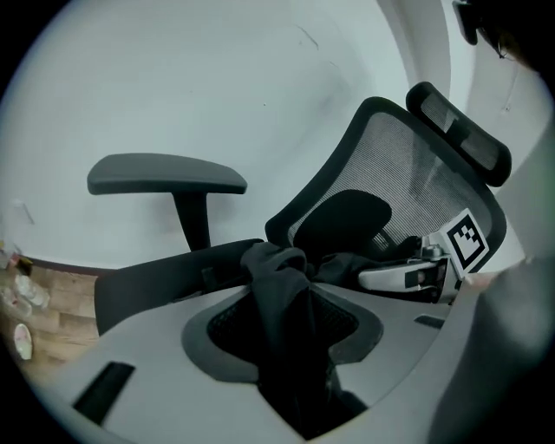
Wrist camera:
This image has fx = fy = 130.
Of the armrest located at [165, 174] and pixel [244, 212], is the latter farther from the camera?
Yes

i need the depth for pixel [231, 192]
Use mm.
Approx. 212 mm

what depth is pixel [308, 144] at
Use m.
Approx. 0.339 m

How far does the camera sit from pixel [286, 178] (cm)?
Approx. 39.5 cm

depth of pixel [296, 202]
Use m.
Approx. 0.326 m

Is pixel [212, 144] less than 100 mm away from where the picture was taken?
No

